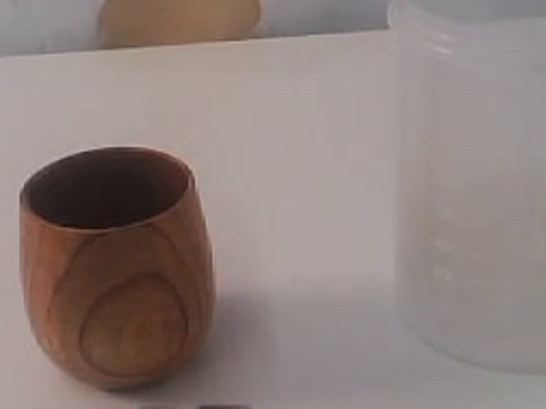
Q1. Turn the picture a quarter turn counterclockwise: would the frosted cup located at (531, 46) be below or above the wooden cup located at (113, 230)?
A1. above

Q2. In the camera's view, which way would the frosted cup located at (531, 46) need to slide to line up with the wooden cup located at (113, 230): left or right?
A2. left

